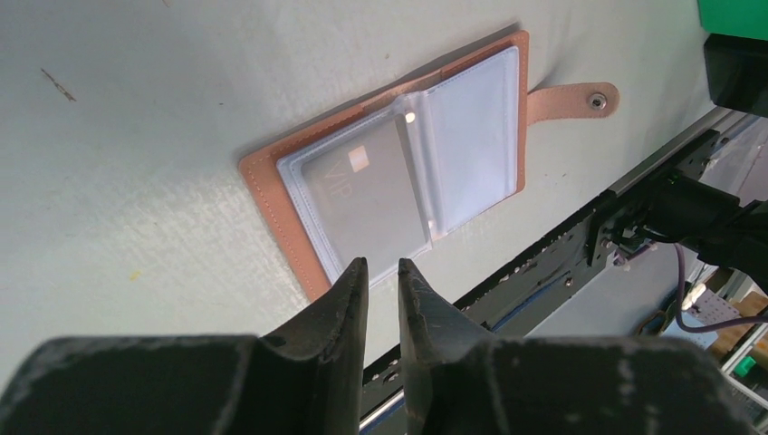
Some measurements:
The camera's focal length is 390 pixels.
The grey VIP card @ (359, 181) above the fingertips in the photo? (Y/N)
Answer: Y.
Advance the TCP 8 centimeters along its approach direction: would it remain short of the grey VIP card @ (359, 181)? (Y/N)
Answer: N.
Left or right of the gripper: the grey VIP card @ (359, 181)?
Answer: The grey VIP card @ (359, 181)? left.
